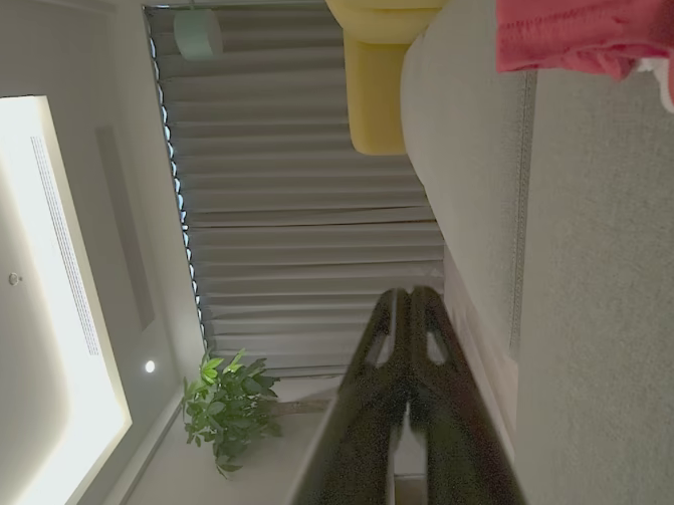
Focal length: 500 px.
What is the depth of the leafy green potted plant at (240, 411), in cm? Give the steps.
Actual span ≈ 61.8 cm
Edges: (183, 416), (276, 409)
Span in pixels = √((276 - 183)² + (416 - 409)²) = 93 px
Depth = focal length · actual span / span in pixels = 500 · 61.8 / 93 = 332.3 cm
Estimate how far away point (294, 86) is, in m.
3.422
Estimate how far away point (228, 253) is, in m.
3.829
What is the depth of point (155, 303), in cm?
377.6
